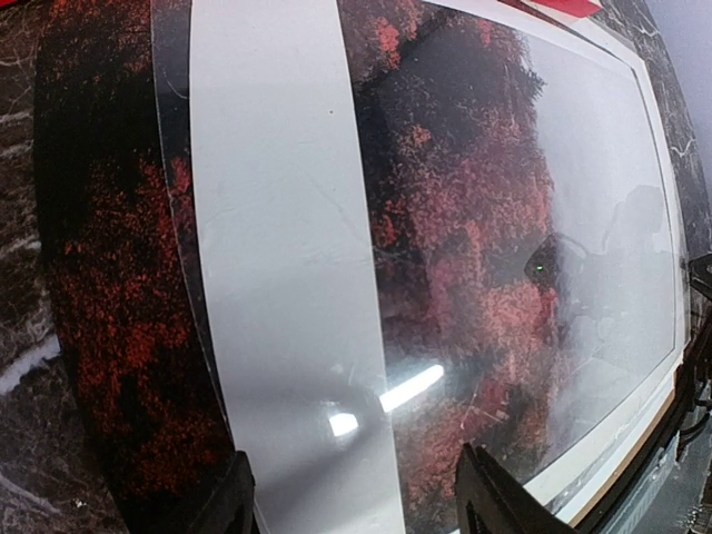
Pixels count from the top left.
Input: I need to know: is the spot at [498, 433] nearer the camera than the spot at [293, 297] is? Write 1 for yes and 0 for no.
Output: 0
Input: How much distance separates the camera from the spot at [381, 502]? Measure in centimetres.
Output: 11.5 cm
Input: Looking at this photo, would you say the spot at [69, 375] is nearer to the camera than the spot at [333, 355]? Write 1 for yes and 0 for no.
Output: 1
